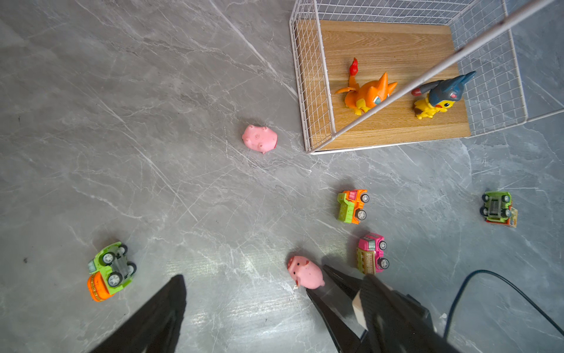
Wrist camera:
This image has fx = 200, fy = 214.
In the pointing direction, the distance still to close between the jaws and the pink toy car @ column 372, row 252 is 13 centimetres.
The pink toy car @ column 372, row 252 is positioned to the gripper's right.
